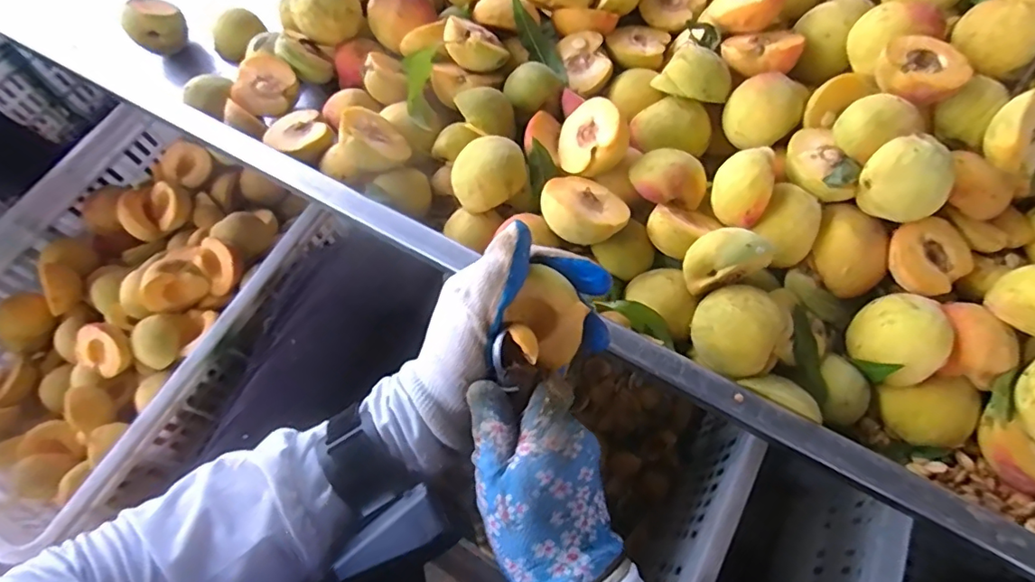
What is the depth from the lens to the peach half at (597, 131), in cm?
45.2
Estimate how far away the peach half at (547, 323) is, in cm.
31.2
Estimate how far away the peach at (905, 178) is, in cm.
37.1
